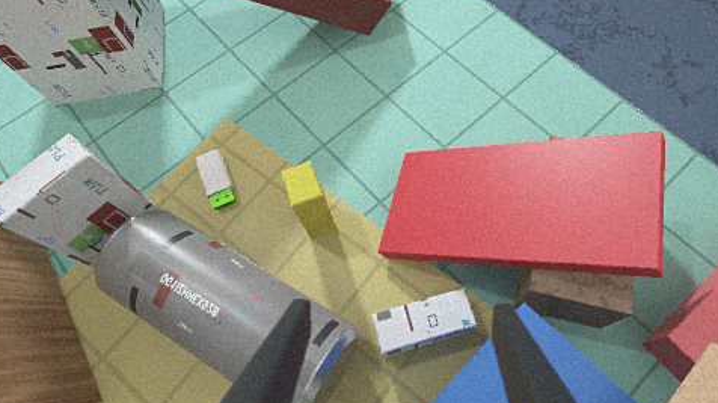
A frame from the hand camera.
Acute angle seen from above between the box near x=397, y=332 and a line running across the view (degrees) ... 14°
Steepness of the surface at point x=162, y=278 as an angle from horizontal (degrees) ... 8°
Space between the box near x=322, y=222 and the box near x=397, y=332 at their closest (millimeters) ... 59 millimetres
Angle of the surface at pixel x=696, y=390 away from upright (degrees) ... 52°
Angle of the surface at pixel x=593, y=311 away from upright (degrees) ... 2°
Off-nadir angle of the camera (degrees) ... 24°
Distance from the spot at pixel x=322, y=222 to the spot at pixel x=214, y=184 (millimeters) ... 79 millimetres
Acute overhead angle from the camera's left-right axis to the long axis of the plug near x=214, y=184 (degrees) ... 66°
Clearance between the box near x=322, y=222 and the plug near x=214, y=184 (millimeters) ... 41 millimetres
